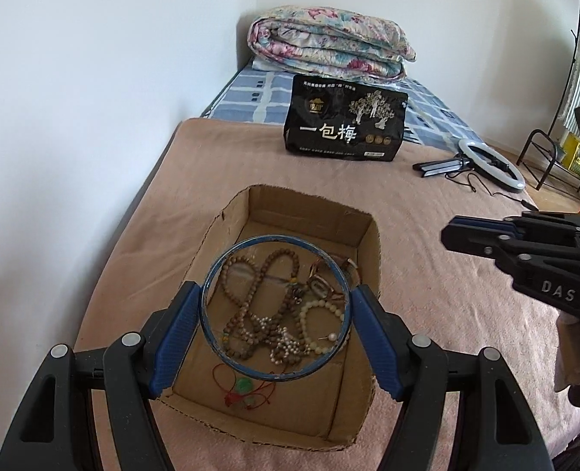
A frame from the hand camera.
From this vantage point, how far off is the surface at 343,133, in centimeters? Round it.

~47 cm

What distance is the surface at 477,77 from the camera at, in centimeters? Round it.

~126 cm

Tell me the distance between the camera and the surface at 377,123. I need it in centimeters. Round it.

~46 cm

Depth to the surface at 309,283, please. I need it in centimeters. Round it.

~30 cm

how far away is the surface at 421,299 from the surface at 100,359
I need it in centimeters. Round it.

~34 cm

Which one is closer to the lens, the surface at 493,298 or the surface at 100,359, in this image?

The surface at 100,359

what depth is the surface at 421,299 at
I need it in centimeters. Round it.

~31 cm

